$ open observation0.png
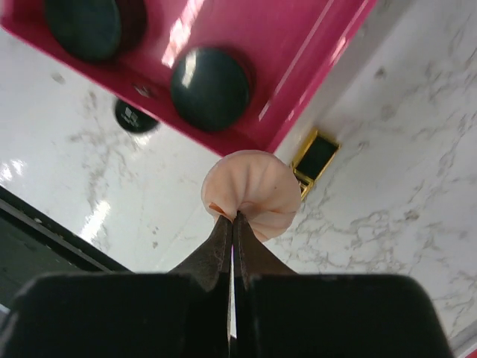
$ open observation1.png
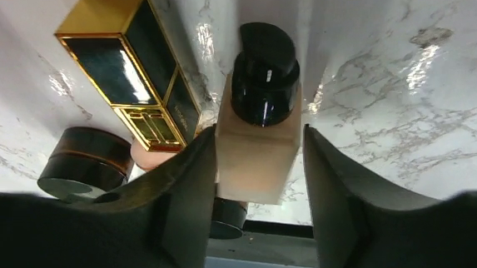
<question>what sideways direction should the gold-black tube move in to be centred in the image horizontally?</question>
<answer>Right</answer>
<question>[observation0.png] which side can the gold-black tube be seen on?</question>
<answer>Right</answer>
